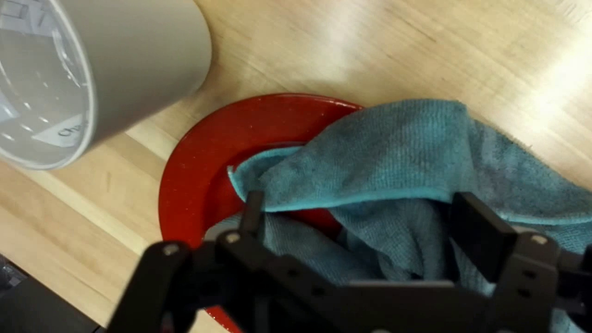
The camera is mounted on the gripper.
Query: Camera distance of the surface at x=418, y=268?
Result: 6.5 in, roughly.
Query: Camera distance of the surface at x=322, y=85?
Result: 9.1 in, roughly.
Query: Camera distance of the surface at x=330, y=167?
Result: 7.8 in, roughly.
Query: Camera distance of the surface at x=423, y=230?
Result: 6.5 in, roughly.
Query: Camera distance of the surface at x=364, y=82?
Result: 8.7 in, roughly.
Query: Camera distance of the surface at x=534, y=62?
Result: 7.4 in, roughly.
